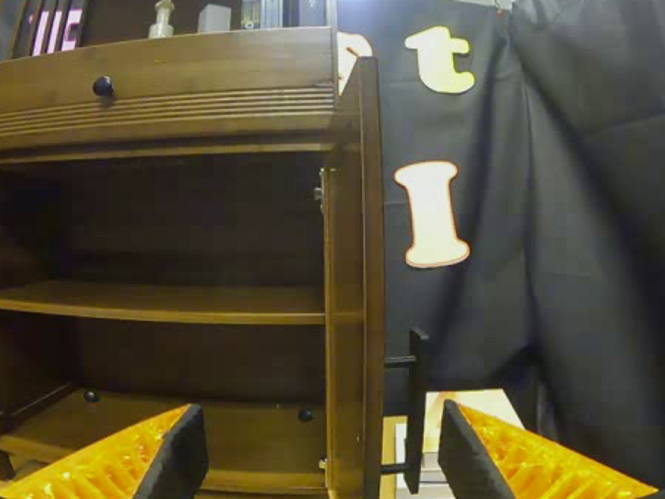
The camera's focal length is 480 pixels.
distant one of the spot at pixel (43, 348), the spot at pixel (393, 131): the spot at pixel (393, 131)
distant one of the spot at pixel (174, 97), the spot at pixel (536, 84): the spot at pixel (536, 84)
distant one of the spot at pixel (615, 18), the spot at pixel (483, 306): the spot at pixel (483, 306)
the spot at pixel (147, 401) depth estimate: 816 millimeters
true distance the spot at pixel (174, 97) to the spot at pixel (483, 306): 964 millimeters
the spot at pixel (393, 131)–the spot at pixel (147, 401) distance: 951 millimeters
